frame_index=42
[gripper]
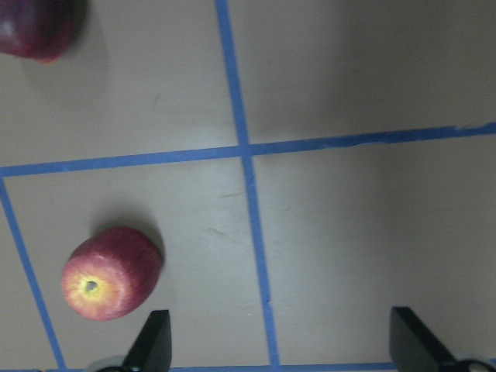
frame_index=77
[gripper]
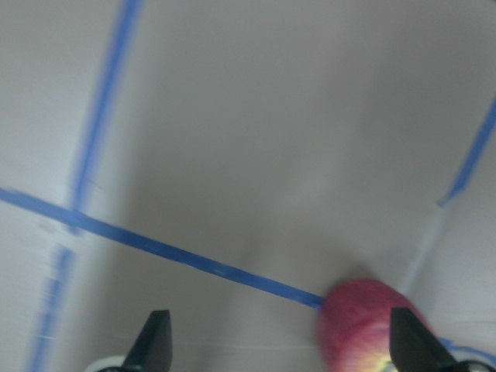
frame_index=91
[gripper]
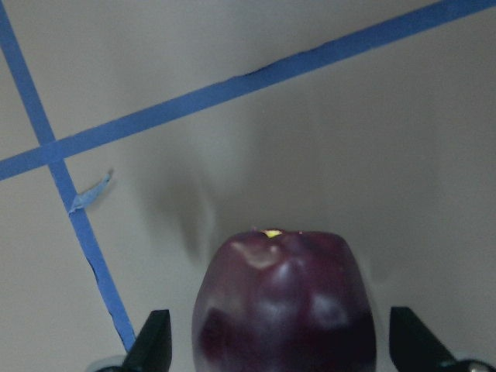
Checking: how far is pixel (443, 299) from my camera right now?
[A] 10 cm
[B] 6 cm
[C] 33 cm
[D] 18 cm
[D] 18 cm
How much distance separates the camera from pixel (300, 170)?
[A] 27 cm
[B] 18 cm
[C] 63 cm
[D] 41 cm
[B] 18 cm
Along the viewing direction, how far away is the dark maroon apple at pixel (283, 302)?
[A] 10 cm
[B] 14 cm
[B] 14 cm
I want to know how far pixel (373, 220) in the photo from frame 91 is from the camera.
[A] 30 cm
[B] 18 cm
[B] 18 cm
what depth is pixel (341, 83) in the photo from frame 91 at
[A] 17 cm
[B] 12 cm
[A] 17 cm
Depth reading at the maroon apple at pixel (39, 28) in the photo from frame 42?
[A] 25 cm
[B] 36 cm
[A] 25 cm
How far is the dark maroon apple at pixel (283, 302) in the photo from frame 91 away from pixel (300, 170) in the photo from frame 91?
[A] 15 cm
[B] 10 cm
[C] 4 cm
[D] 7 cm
[D] 7 cm
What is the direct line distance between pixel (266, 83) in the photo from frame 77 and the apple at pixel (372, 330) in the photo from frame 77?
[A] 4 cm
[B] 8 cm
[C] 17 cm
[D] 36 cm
[C] 17 cm
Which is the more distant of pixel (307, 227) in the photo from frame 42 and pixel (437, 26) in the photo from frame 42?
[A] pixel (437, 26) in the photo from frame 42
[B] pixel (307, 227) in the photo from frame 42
[B] pixel (307, 227) in the photo from frame 42
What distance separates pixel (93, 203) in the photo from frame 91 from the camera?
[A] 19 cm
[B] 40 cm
[A] 19 cm
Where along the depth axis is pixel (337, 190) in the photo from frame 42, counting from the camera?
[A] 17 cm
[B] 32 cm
[B] 32 cm
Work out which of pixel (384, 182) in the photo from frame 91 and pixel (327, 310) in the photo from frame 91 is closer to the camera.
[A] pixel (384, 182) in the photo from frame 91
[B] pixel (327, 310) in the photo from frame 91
[B] pixel (327, 310) in the photo from frame 91
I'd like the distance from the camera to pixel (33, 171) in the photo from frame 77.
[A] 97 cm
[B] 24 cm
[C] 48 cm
[B] 24 cm
